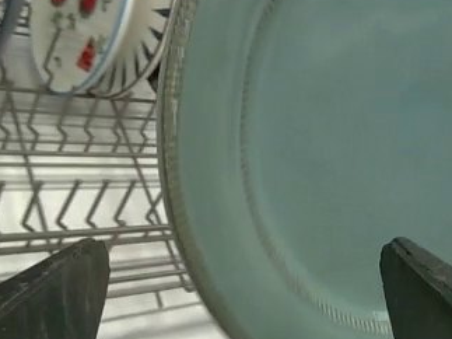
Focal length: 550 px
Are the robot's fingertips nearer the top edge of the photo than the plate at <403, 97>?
no
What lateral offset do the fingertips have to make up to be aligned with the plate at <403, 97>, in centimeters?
right by 5.8 centimeters
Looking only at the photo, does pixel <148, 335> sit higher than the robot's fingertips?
no
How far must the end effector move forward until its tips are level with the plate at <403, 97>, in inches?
3.0 inches
